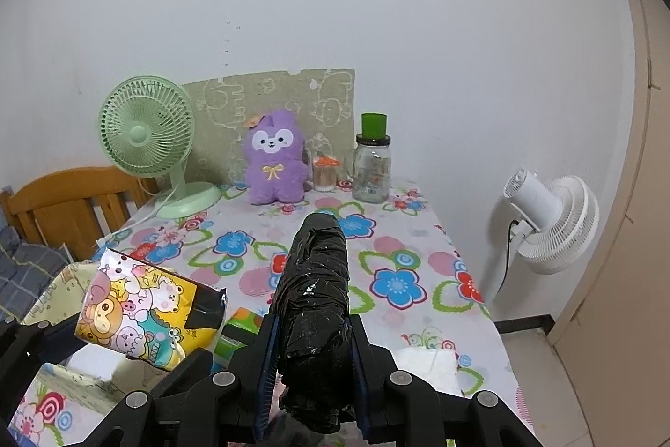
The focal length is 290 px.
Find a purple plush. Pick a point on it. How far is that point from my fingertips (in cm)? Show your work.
Where the fingertips would meet: at (312, 330), depth ≈ 12.9 cm
Purple plush: at (277, 171), depth ≈ 58.7 cm
Forward = object depth - fingertip depth = 58.7 - 12.9 = 45.8 cm
Right of the fingertips ≈ -6.9 cm
Down from the fingertips ≈ -20.2 cm
Straight-line distance = √(forward² + right² + down²) = √(45.8² + (-6.9)² + (-20.2)²) = 50.5 cm
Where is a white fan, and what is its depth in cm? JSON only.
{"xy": [555, 231], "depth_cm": 51.7}
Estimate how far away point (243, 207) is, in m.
0.612
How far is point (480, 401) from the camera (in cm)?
6.3
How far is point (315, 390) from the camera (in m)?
0.088
